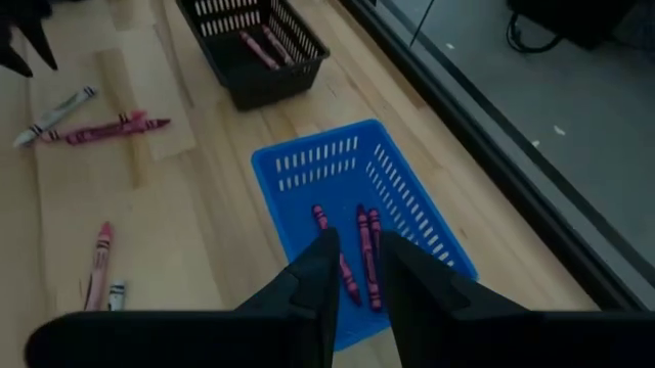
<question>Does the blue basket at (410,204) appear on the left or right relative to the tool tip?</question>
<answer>right</answer>
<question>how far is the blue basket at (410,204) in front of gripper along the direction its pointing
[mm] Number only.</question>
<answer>147</answer>
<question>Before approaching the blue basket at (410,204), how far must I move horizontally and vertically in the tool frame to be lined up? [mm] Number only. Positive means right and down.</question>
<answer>(53, 51)</answer>
